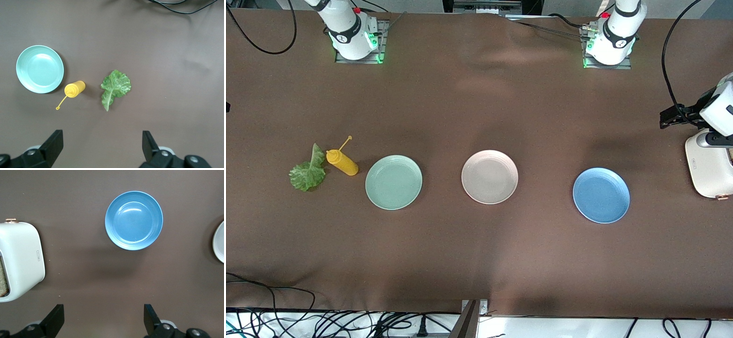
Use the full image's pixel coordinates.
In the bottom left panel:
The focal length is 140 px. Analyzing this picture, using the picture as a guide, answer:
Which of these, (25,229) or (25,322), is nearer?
(25,229)

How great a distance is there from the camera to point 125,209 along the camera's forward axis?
0.472 m

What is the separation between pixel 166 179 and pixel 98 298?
1.683 ft

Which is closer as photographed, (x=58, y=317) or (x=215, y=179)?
(x=58, y=317)

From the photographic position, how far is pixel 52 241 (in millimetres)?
509

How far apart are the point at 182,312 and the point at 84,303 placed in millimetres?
423

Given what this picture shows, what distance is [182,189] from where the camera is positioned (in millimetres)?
458

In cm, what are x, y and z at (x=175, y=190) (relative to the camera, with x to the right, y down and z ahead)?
(21.1, -22.3, 45.9)

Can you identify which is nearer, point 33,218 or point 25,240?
point 25,240

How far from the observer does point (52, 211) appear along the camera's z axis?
481 mm

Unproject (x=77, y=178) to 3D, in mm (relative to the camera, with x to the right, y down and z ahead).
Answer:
(-121, -258, 454)

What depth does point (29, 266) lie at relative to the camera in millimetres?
431

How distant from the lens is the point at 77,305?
0.579 metres

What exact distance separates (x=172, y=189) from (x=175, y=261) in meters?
0.256

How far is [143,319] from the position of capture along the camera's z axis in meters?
0.592

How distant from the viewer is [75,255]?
52.2cm

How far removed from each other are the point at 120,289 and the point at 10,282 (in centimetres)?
37.1
